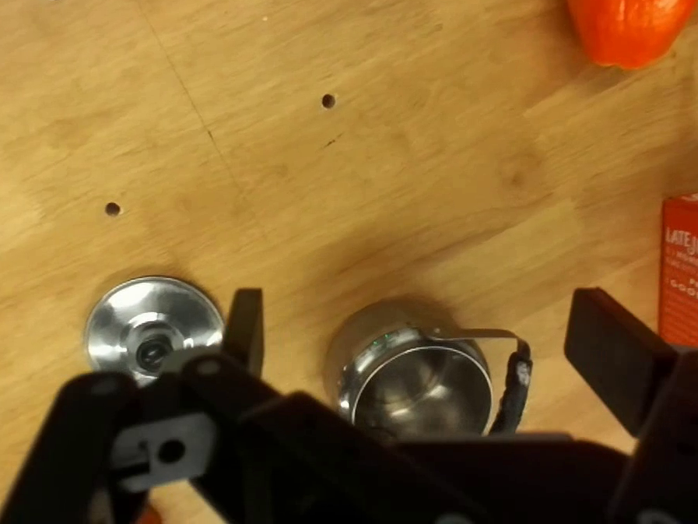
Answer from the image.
The width of the silver lid near (155, 316) is 58 mm.
End to end, the silver lid near (155, 316) spans about 92 mm.
As far as I can tell, the silver pot near (407, 381) is 445 mm from the camera.
From where the picture was taken, the silver lid near (155, 316) is about 389 mm away.
